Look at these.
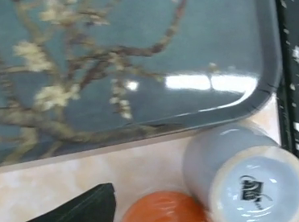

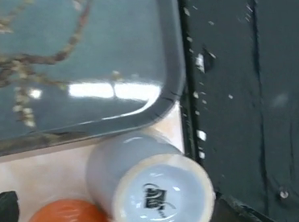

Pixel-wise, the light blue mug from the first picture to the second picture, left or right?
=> left
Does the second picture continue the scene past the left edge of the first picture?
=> no
